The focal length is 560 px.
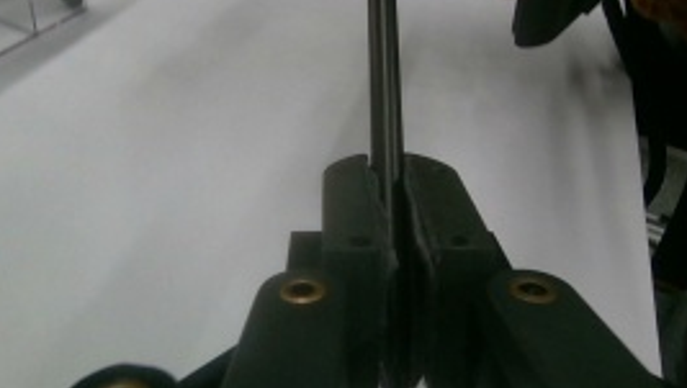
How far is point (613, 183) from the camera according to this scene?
288mm

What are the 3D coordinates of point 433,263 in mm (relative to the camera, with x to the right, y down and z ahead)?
(13, 10, 79)

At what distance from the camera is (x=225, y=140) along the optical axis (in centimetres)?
25.4

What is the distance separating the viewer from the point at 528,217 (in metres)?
0.26

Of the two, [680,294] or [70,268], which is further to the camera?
[680,294]

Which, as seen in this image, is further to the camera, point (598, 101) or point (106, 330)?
point (598, 101)

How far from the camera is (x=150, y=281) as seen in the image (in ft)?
0.64

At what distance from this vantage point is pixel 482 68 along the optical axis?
13.68 inches

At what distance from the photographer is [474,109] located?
1.026 ft

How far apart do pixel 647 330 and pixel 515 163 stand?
0.322 feet

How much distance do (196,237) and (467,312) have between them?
15.1 centimetres

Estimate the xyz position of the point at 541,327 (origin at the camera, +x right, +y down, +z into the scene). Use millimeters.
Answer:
(23, 15, 65)

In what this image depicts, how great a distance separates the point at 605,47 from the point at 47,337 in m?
0.40

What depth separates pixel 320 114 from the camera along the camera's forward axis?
0.28m

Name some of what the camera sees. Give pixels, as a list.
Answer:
- stick [382, 52]

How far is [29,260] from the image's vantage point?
0.624 ft

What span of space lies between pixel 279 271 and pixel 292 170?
0.183ft

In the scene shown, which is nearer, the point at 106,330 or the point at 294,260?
the point at 294,260
